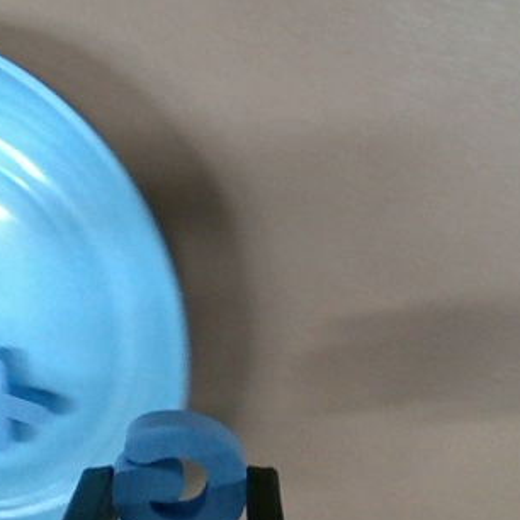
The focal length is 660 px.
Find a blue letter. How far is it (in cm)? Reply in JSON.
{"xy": [177, 480], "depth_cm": 14.6}
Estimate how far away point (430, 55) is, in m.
0.184
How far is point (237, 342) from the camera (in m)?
0.217
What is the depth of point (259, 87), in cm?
19.7
